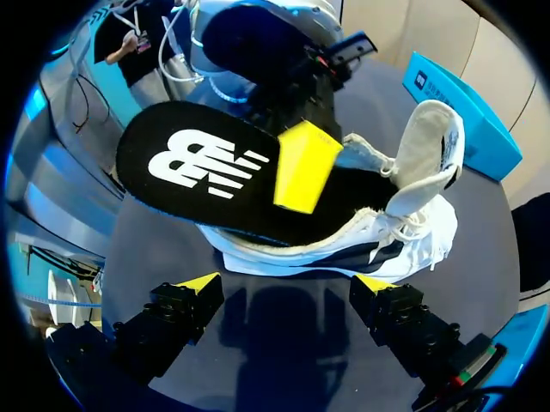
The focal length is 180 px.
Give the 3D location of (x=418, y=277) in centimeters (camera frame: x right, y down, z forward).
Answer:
(16.6, 8.5, 17.4)

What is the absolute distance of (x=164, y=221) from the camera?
0.688 ft

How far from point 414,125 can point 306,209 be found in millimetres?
90

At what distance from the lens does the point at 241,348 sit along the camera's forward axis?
0.486 ft

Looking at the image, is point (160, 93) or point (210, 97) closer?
point (210, 97)

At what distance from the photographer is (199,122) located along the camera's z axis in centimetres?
6.5

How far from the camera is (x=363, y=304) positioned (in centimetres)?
9.3

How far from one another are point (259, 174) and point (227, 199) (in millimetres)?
20

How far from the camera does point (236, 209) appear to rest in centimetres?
7.8

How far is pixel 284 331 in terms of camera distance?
6.22 inches

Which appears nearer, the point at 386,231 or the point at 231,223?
the point at 231,223

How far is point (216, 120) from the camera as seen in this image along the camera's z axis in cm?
7.0

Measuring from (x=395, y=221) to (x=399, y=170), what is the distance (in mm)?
42

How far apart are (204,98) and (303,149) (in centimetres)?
41.2

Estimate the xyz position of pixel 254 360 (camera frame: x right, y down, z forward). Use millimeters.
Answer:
(-35, 160, 143)

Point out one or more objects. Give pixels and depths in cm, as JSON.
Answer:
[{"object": "shoe", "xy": [404, 231], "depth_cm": 10.7}]

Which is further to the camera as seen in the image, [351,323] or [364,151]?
[351,323]

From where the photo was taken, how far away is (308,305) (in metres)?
0.169
